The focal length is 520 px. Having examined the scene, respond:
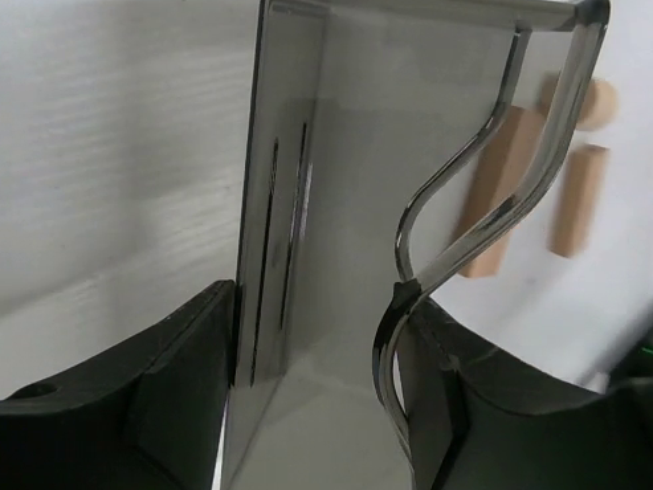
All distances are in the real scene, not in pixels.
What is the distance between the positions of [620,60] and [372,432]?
11.14 inches

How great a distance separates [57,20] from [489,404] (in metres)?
0.12

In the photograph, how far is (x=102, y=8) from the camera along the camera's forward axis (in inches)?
4.85

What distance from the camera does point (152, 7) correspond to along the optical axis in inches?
5.13

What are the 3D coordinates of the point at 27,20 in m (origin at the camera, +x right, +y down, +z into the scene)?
(-0.067, -0.050, 0.114)

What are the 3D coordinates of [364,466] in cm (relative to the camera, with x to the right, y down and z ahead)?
(1.3, 7.6, 17.8)

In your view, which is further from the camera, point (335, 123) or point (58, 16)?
point (335, 123)

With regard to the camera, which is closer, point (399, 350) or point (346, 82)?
point (399, 350)

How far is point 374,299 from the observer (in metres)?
0.20

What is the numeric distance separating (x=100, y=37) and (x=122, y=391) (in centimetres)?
9.2

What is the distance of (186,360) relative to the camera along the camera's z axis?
0.10 m

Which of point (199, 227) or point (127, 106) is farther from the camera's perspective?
point (199, 227)

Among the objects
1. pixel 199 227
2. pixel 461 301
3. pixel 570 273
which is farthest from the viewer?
pixel 570 273

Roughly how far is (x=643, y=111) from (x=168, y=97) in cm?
37.2

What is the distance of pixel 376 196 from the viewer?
189 millimetres

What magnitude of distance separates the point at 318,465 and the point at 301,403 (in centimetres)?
2.6

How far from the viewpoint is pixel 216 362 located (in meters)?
0.12

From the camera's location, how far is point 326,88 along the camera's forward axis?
168mm

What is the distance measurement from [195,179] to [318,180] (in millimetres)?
45

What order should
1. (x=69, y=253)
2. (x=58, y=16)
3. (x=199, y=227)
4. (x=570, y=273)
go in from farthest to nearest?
(x=570, y=273) > (x=199, y=227) > (x=69, y=253) > (x=58, y=16)

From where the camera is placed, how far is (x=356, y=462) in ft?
0.59

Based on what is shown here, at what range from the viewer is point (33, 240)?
0.13 metres

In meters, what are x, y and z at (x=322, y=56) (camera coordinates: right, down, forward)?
(-0.001, -0.060, 0.164)
